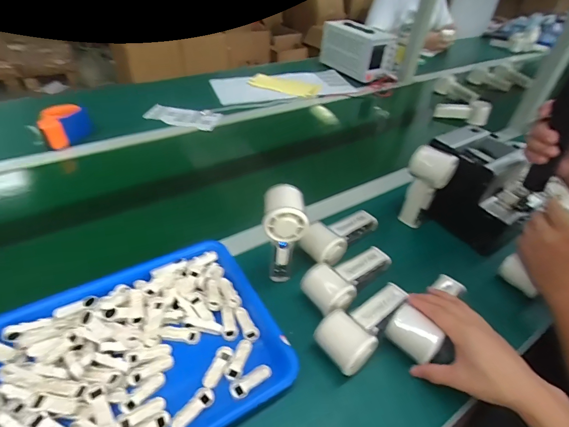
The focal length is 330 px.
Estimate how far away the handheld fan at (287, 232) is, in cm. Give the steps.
Edges: (276, 185), (288, 279)
Real size: about 13.5 cm
Apparent size = sqrt((288 - 276)^2 + (279 - 185)^2) = 95 px
Distance from the camera = focal length * real size / apparent size = 330 * 13.5 / 95 = 46.9 cm
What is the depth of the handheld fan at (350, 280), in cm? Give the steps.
Edges: (312, 302), (376, 247)
Real size: about 12.7 cm
Apparent size = sqrt((376 - 312)^2 + (302 - 247)^2) = 84 px
Distance from the camera = focal length * real size / apparent size = 330 * 12.7 / 84 = 49.9 cm
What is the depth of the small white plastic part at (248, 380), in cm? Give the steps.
Edges: (231, 394), (270, 368)
Real size: about 5.6 cm
Apparent size = sqrt((270 - 231)^2 + (394 - 368)^2) = 47 px
Distance from the camera = focal length * real size / apparent size = 330 * 5.6 / 47 = 39.3 cm
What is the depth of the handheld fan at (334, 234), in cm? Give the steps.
Edges: (311, 257), (364, 210)
Real size: about 12.0 cm
Apparent size = sqrt((364 - 311)^2 + (257 - 210)^2) = 71 px
Distance from the camera = focal length * real size / apparent size = 330 * 12.0 / 71 = 55.8 cm
